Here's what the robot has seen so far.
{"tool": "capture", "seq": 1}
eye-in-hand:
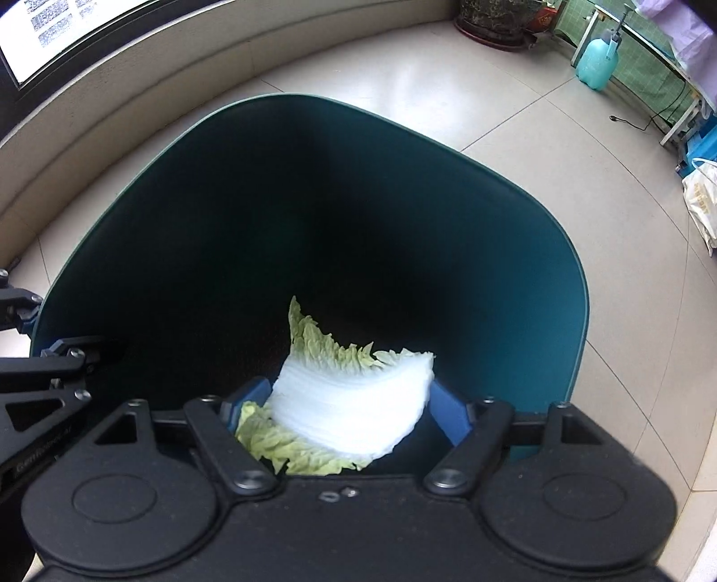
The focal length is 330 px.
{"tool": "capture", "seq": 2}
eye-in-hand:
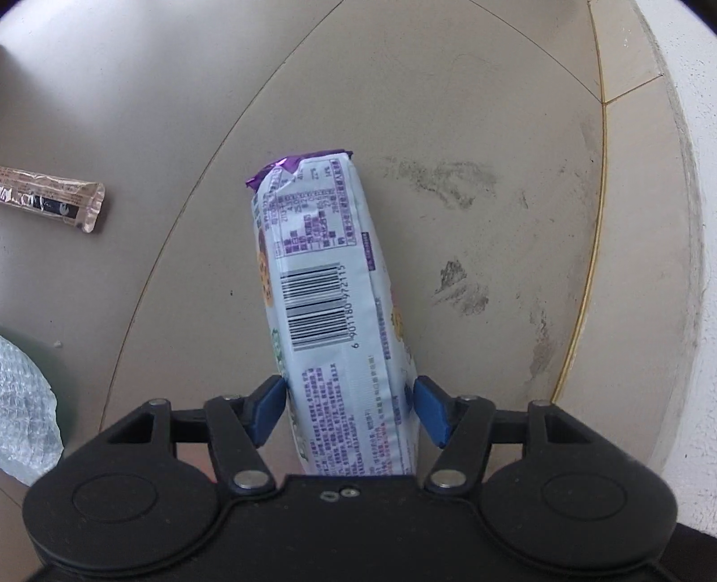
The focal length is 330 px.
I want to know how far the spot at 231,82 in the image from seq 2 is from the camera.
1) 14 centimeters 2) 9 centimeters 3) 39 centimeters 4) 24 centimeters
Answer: 1) 14 centimeters
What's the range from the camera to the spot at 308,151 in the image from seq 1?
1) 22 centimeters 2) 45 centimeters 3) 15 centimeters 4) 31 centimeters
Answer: 1) 22 centimeters
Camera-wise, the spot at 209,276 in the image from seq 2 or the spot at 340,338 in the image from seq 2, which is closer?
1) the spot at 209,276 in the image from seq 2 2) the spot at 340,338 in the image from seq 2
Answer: 2) the spot at 340,338 in the image from seq 2
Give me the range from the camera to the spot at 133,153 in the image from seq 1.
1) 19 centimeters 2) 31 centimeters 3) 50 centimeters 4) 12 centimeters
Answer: 3) 50 centimeters
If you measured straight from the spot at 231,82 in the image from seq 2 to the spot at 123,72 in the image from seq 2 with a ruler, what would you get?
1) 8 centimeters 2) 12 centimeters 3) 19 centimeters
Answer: 1) 8 centimeters
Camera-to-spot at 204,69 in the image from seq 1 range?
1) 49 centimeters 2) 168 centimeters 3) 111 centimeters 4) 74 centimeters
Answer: 1) 49 centimeters
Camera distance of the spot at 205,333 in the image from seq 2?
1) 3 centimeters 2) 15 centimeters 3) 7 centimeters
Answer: 2) 15 centimeters
